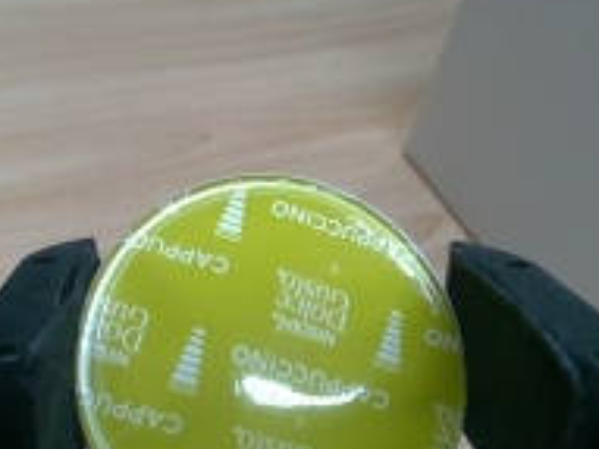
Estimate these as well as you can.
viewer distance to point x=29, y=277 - 84 mm
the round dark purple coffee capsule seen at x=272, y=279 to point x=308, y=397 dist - Not in this picture
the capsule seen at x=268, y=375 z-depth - 85 mm
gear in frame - NO
